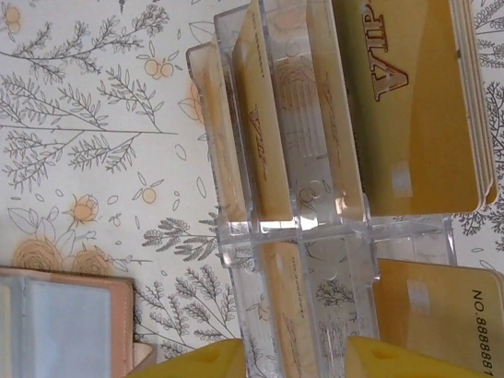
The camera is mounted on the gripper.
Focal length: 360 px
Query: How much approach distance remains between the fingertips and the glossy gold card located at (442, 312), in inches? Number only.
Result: 0.4
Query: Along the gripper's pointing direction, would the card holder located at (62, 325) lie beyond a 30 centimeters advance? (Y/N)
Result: N.
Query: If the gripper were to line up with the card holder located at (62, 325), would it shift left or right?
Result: left
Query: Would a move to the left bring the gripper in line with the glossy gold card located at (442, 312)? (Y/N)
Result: N.
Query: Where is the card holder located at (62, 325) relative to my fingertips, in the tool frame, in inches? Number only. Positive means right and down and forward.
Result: [-5.8, 3.5, 4.3]
